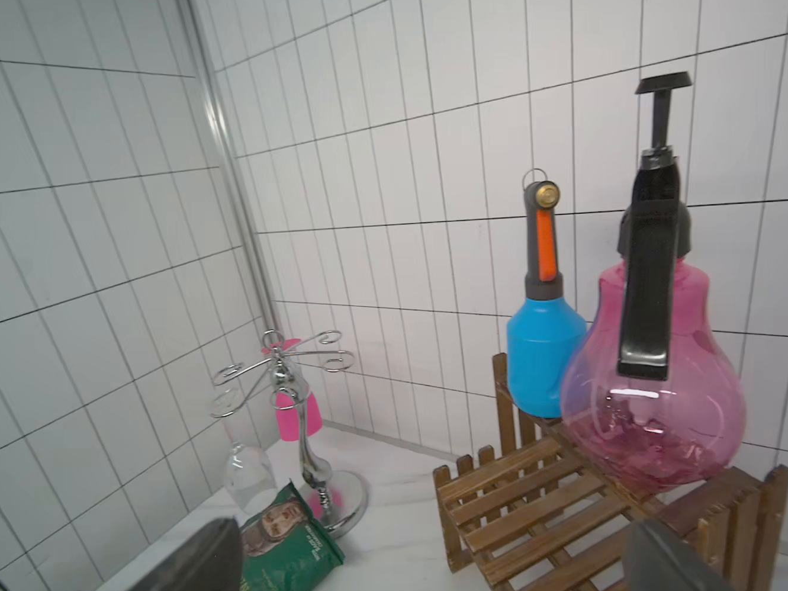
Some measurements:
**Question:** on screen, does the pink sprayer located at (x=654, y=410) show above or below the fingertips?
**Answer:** Above

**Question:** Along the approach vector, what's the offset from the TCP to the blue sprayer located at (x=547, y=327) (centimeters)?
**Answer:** About 31.1 centimeters

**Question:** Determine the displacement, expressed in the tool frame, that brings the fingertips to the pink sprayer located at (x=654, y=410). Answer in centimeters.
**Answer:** Right 16.8 centimeters; down 11.3 centimeters; forward 18.2 centimeters

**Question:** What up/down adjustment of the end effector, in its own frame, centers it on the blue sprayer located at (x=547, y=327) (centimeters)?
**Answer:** Down 11.6 centimeters

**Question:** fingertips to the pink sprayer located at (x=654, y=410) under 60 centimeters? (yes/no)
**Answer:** Yes

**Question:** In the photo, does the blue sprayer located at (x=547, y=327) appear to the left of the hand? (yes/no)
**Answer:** No

